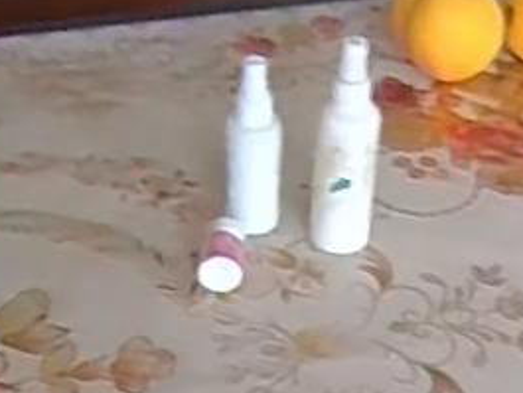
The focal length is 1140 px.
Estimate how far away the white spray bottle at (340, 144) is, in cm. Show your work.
Edge pixels: (356, 35), (336, 255)
Real size ≈ 13.5 cm
Size in the image = √((356 - 336)² + (255 - 35)²) = 221 px
Distance from the camera = focal length × real size / size in the image = 1140 × 13.5 / 221 = 69.6 cm
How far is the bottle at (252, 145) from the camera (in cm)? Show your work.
Edge pixels: (256, 54), (252, 237)
Real size ≈ 11.5 cm
Size in the image = √((256 - 252)² + (237 - 54)²) = 183 px
Distance from the camera = focal length × real size / size in the image = 1140 × 11.5 / 183 = 71.6 cm
